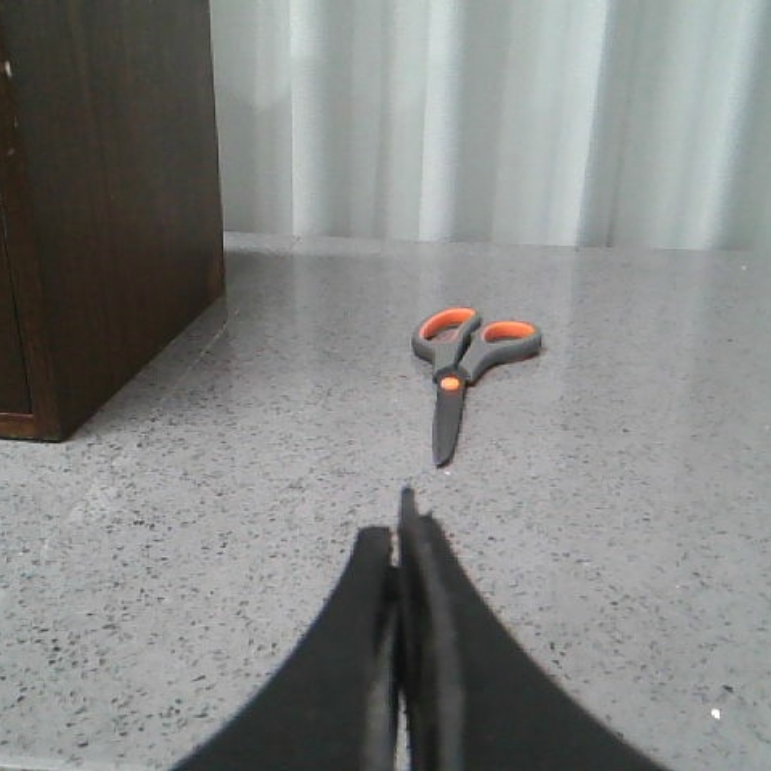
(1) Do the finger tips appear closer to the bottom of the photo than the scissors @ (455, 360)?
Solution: Yes.
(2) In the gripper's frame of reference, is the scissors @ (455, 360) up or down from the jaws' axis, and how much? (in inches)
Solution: You'd move 3.3 inches down.
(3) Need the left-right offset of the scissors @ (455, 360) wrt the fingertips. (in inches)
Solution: Should be 1.3 inches to the right.
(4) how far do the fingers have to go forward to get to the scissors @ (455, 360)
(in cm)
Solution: It's 32.8 centimeters.
